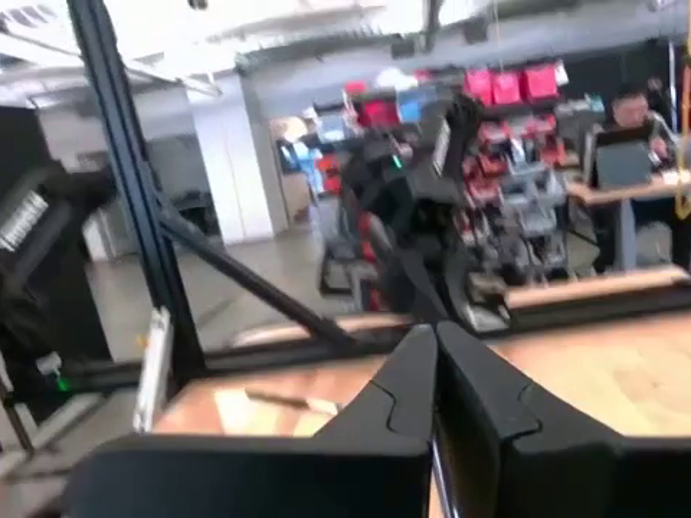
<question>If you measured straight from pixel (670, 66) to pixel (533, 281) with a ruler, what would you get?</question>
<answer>278.9 centimeters</answer>
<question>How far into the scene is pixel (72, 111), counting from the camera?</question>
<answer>432.1 centimeters</answer>
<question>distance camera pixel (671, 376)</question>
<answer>43.3 centimeters</answer>
